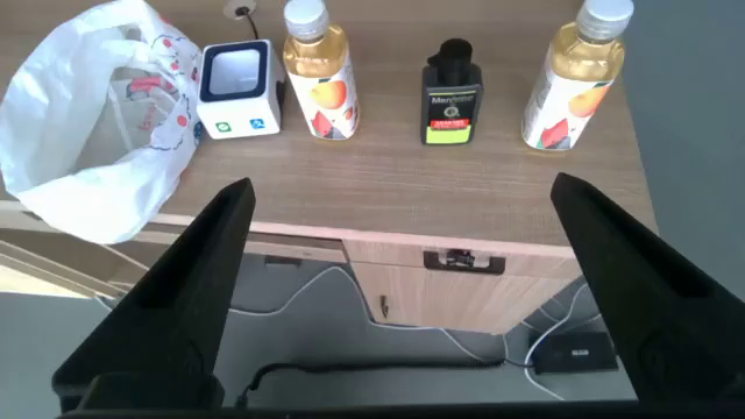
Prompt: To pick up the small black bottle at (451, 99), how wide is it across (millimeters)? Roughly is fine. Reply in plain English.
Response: The small black bottle at (451, 99) measures 61 mm across.

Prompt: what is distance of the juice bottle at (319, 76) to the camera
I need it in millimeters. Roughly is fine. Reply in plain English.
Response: Measured from the camera, the juice bottle at (319, 76) is 383 mm away.

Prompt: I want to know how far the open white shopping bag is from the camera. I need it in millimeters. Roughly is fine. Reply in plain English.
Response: The open white shopping bag has a depth from the camera of 529 mm.

